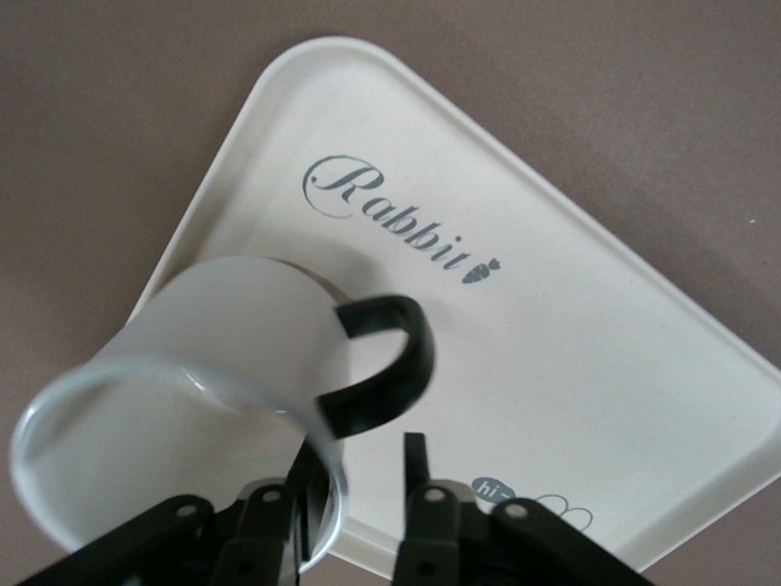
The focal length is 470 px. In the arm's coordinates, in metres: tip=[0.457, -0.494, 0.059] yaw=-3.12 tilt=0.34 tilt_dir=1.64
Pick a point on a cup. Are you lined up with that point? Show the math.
Cup: pixel (201, 399)
Going straight down, the gripper lands at: (369, 373)
Error right in the picture ≈ -0.076 m
Error up in the picture ≈ -0.004 m
Picture right, in the arm's axes = (cos(yaw), sin(yaw)) = (cos(-3.12), sin(-3.12)) = (-1.000, -0.022)
Picture up, in the arm's axes = (-sin(yaw), cos(yaw)) = (0.022, -1.000)
Move = error right · picture right + error up · picture up = -0.076 · (-1.000, -0.022) + (-0.004) · (0.022, -1.000) = (0.076, 0.006) m
Target = tip + move = (0.457, -0.494) + (0.076, 0.006) = (0.533, -0.488) m
Distance to move = √(0.076² + 0.006²) = 0.076 m
Lined up (within 0.02 m)? 0.076 ≥ 0.02, so no
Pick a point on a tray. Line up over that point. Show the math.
Tray: pixel (590, 393)
Going straight down, the gripper lands at: (369, 373)
Error right in the picture ≈ 0.107 m
Error up in the picture ≈ -0.015 m
Picture right, in the arm's axes = (cos(yaw), sin(yaw)) = (cos(-3.12), sin(-3.12)) = (-1.000, -0.022)
Picture up, in the arm's axes = (-sin(yaw), cos(yaw)) = (0.022, -1.000)
Move = error right · picture right + error up · picture up = 0.107 · (-1.000, -0.022) + (-0.015) · (0.022, -1.000) = (-0.107, 0.013) m
Target = tip + move = (0.457, -0.494) + (-0.107, 0.013) = (0.350, -0.481) m
Distance to move = √((-0.107)² + 0.013²) = 0.108 m
Already lined up (within 0.02 m)? 0.108 ≥ 0.02, so no
